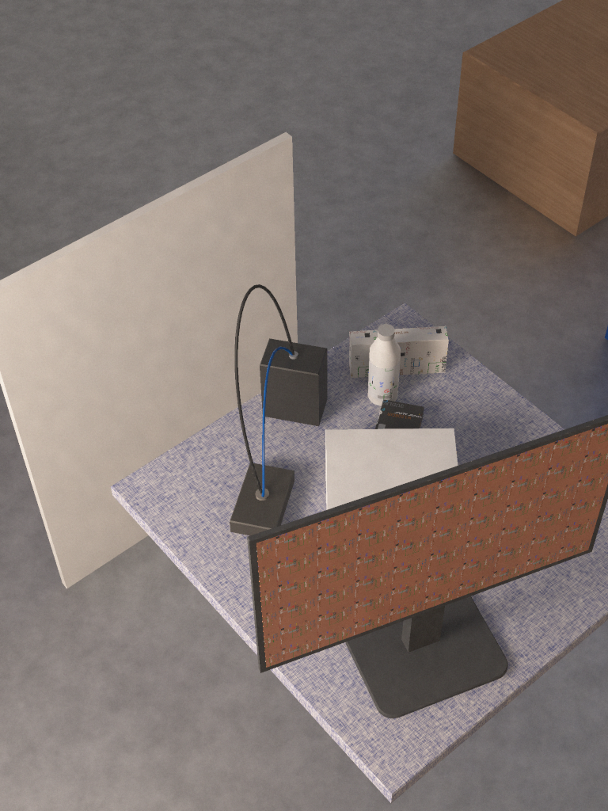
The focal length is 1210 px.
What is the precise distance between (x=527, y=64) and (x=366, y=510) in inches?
95.63

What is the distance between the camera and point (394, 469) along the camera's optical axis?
6.667 feet

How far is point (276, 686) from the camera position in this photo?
2715 mm

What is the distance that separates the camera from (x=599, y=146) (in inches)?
134.79

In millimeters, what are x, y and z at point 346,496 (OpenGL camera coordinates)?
(70, -150, -1997)

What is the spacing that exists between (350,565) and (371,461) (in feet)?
1.476

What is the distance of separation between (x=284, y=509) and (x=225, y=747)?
79.9 centimetres

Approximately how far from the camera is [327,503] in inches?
78.29

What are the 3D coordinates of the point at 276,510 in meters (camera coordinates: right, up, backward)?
(-0.046, -0.177, -2.042)

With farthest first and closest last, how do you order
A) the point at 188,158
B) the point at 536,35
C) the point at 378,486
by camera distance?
the point at 188,158, the point at 536,35, the point at 378,486

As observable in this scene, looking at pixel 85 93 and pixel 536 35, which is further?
pixel 85 93

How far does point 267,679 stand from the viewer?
272.7cm

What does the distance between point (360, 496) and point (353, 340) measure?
0.345 m

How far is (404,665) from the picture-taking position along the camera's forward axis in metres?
1.878

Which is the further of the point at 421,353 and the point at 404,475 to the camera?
the point at 421,353

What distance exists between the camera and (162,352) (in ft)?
8.490

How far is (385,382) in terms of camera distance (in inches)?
85.90
